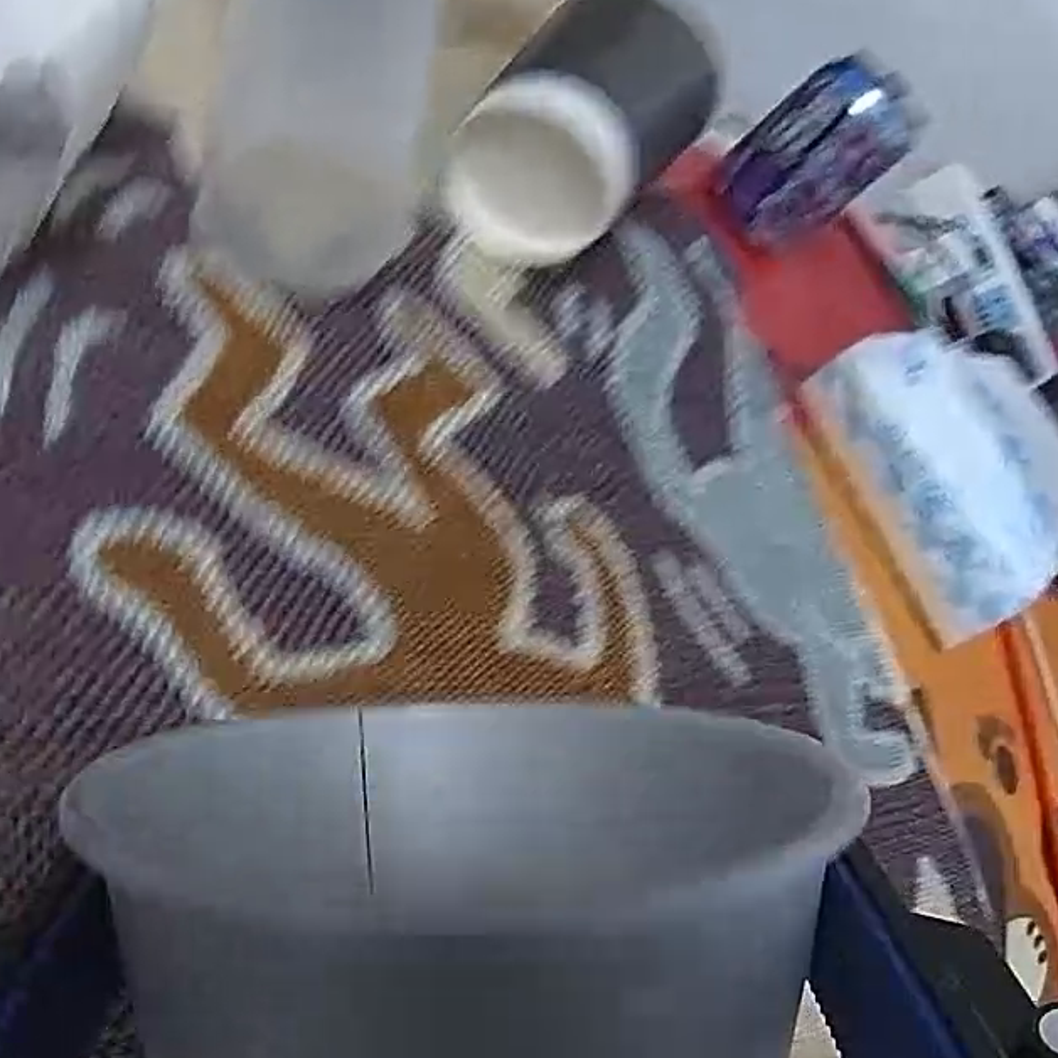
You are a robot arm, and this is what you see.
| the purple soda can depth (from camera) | 46.2cm. |
